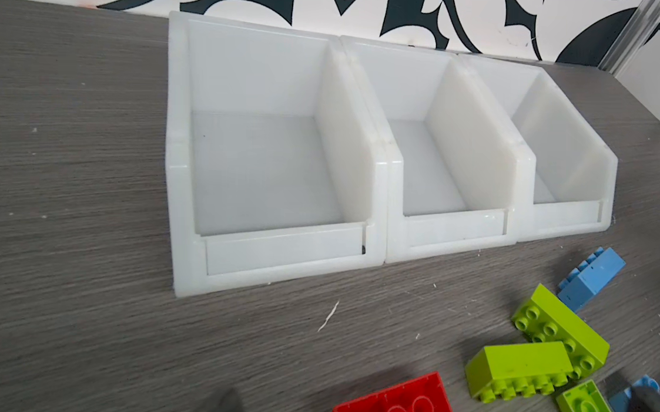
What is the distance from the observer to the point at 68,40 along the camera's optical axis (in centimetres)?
39.3

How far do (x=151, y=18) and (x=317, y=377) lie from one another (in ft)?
1.207

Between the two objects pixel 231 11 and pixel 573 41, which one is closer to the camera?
pixel 231 11

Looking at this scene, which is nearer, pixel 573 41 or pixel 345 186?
pixel 345 186

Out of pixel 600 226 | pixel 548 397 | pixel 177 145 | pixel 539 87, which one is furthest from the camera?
pixel 539 87

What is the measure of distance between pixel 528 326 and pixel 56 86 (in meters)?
0.396

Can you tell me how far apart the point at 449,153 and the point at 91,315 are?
288mm

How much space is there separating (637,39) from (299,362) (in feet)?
2.727

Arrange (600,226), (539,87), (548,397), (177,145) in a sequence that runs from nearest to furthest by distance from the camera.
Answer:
(177,145) < (548,397) < (600,226) < (539,87)

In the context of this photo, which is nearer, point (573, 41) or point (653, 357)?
point (653, 357)

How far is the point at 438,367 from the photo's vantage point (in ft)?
0.847

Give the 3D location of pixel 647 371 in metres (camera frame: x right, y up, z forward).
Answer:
(0.259, -0.130, 0.276)

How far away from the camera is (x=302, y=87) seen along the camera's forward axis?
1.176 feet

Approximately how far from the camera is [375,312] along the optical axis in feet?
0.906

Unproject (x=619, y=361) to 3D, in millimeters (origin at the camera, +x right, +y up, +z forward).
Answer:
(233, -120, 279)

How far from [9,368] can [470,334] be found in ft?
0.825

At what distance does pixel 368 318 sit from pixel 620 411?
0.191 metres

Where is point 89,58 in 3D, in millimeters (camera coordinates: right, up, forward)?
(-191, 117, 385)

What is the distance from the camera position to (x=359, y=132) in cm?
27.4

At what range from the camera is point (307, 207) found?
320mm

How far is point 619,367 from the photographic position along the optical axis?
0.901ft

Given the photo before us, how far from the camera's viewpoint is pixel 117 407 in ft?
0.750

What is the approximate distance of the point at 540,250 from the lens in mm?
337
